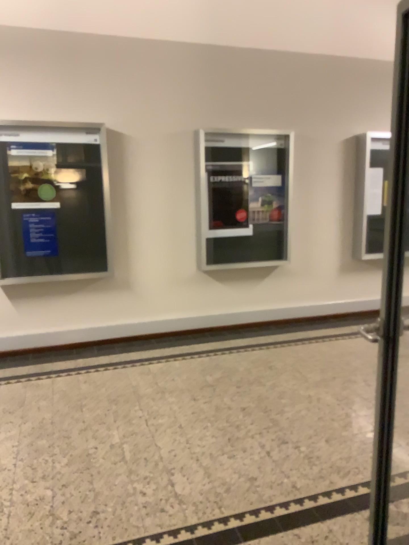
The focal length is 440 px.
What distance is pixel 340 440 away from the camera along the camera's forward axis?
108 inches

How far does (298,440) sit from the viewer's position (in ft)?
9.03

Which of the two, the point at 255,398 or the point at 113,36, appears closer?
the point at 255,398

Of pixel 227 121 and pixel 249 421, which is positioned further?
pixel 227 121

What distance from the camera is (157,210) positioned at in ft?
15.4

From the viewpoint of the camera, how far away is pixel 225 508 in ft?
7.12

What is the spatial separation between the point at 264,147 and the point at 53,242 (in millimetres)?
2447

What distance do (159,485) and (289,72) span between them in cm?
438

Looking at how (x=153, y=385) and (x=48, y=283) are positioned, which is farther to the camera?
(x=48, y=283)

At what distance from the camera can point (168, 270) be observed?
4844 millimetres

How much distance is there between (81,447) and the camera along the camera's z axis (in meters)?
2.70

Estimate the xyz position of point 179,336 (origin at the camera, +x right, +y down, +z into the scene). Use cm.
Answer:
(-27, 76, 481)

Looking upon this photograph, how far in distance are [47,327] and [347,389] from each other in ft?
9.36

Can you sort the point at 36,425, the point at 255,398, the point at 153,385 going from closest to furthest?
the point at 36,425, the point at 255,398, the point at 153,385

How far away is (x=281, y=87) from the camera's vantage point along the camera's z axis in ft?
16.2

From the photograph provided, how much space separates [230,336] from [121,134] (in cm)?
239

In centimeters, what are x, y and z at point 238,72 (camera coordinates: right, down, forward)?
(38, -209, 477)

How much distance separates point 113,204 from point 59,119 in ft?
3.09

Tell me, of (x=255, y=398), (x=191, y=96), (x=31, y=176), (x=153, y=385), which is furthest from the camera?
(x=191, y=96)

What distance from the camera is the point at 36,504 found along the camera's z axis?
2197 mm

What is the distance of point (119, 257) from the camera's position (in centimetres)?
463

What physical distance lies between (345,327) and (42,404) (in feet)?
10.6

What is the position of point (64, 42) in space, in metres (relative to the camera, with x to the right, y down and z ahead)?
(-1.31, -2.10, 4.17)
